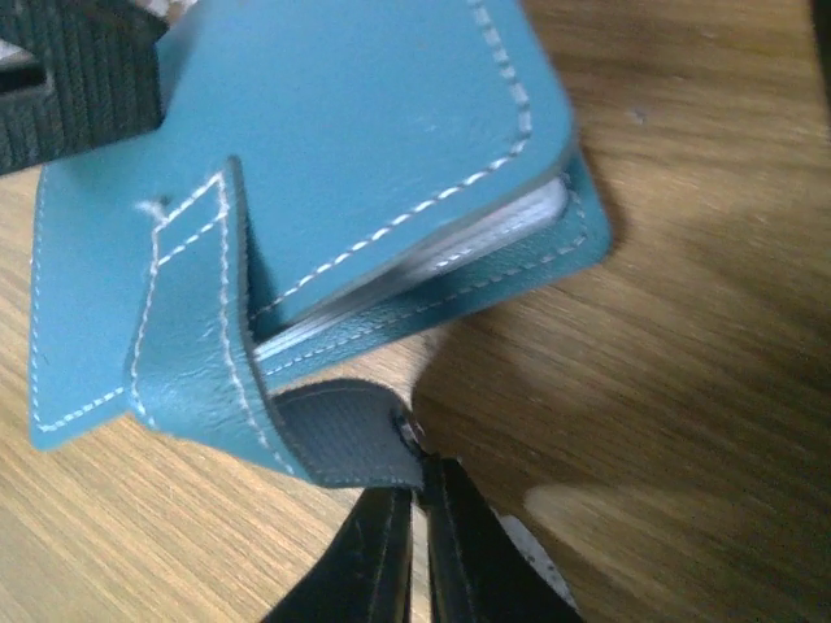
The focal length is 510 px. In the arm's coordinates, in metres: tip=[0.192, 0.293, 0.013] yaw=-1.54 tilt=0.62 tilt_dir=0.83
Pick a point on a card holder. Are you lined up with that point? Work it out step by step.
Card holder: at (361, 174)
Spot straight below the gripper: (429, 481)
Gap right in the image ~ 0.011 m (as if seen from straight overhead; perspective puts the point's pixel left of the landing spot)
Gap up in the image ~ 0.050 m
Image right, in the arm's axes = (cos(yaw), sin(yaw)) = (cos(-1.54), sin(-1.54)) = (0.031, -1.000)
Image up, in the arm's axes = (-sin(yaw), cos(yaw)) = (1.000, 0.031)
Move = gap right * image right + gap up * image up = 0.011 * (0.031, -1.000) + 0.050 * (1.000, 0.031) = (0.050, -0.009) m
Goal = tip + move = (0.192, 0.293) + (0.050, -0.009) = (0.242, 0.284) m
Length of the move = sqrt(0.050**2 + (-0.009)**2) = 0.051 m
Lined up (within 0.02 m)? 0.051 >= 0.02, so no
